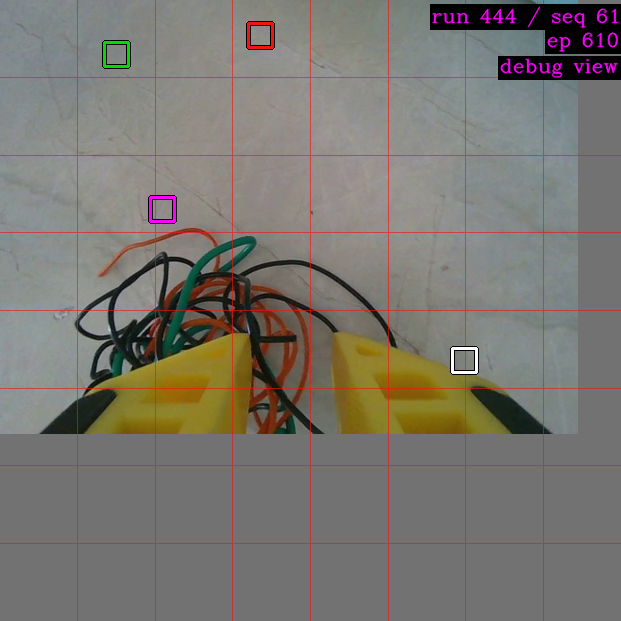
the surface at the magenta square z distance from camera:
0.165 m
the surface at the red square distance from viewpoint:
0.170 m
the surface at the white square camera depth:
0.122 m
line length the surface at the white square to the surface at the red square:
0.163 m
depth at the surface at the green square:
0.192 m
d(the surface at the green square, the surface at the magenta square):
0.096 m
